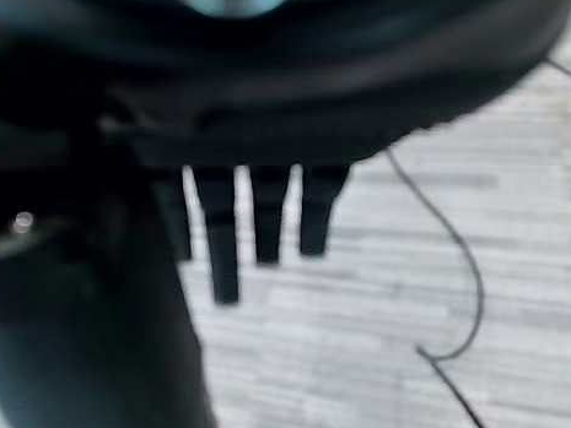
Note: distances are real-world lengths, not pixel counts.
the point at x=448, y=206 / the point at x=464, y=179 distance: 6.6 centimetres
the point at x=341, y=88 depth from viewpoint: 5.7 centimetres
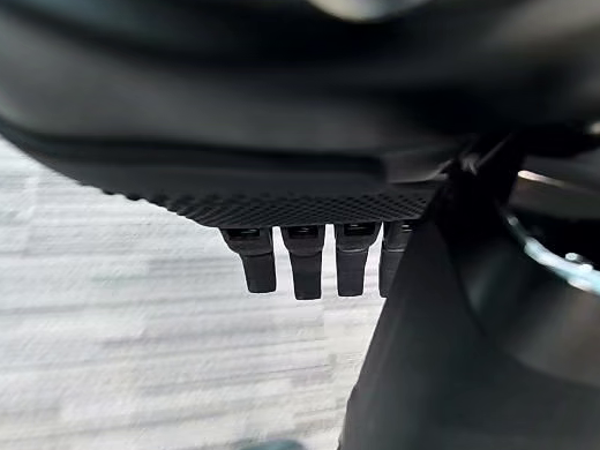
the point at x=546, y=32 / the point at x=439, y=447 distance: 6.7 centimetres
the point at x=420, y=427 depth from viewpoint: 6.2 centimetres
